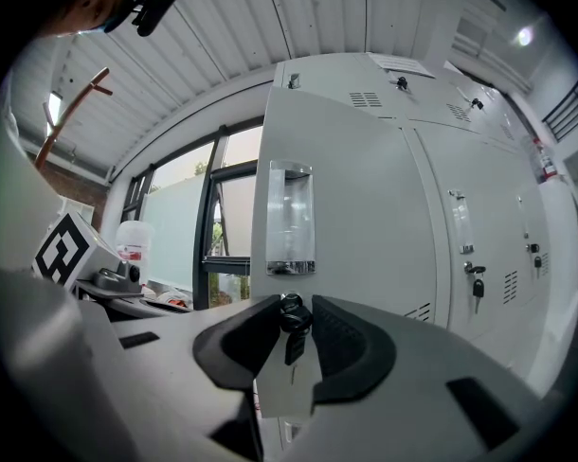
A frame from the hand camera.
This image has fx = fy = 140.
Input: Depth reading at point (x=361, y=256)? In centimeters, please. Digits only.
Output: 18.7
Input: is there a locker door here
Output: Yes.
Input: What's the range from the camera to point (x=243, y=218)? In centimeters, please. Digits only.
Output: 125.0
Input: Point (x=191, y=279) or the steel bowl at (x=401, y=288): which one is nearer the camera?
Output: Not in the image.
